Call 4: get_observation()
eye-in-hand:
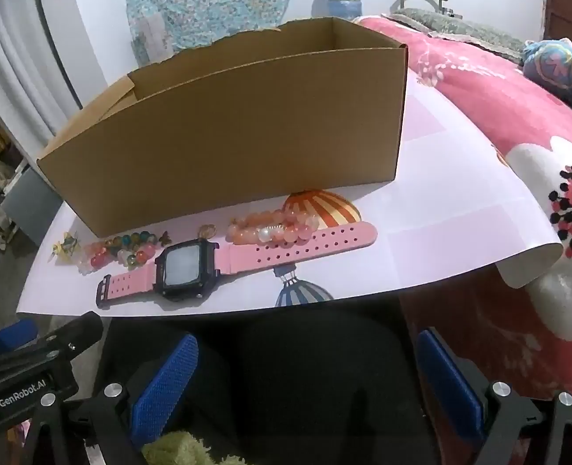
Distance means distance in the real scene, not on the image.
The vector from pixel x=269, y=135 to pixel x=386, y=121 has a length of 8 cm.
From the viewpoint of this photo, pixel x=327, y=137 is 18 cm away.
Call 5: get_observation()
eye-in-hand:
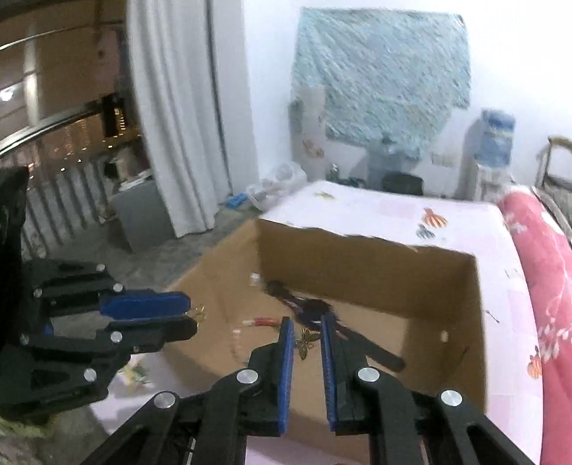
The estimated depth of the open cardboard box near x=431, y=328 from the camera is 30 cm.
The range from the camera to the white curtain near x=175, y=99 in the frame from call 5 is 126 cm.
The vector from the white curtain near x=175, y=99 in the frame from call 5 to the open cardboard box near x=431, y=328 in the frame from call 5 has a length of 151 cm.
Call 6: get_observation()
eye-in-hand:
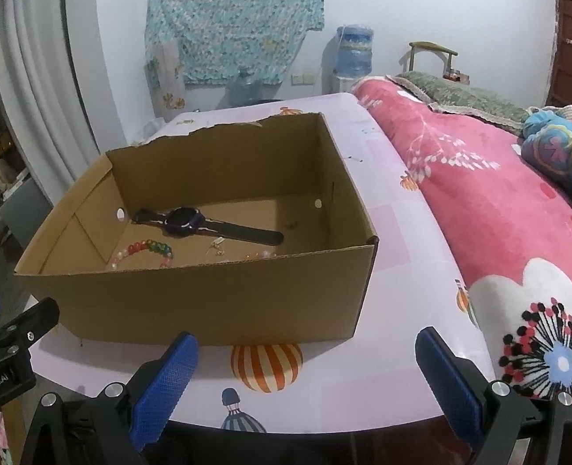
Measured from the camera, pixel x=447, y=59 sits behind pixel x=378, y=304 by 135 cm.
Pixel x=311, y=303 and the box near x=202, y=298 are 7 cm apart.
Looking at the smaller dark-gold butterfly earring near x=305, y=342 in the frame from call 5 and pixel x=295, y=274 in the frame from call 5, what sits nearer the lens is the smaller dark-gold butterfly earring near x=305, y=342 in the frame from call 5.
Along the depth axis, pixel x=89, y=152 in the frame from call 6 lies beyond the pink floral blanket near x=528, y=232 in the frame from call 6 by 124 cm.
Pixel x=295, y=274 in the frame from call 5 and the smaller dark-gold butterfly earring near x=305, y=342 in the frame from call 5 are 11 cm apart.
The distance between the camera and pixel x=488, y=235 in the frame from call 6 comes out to 23 cm.
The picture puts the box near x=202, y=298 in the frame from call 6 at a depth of 16 cm.
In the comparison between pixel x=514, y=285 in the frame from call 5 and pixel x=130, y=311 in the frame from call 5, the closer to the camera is pixel x=130, y=311 in the frame from call 5.
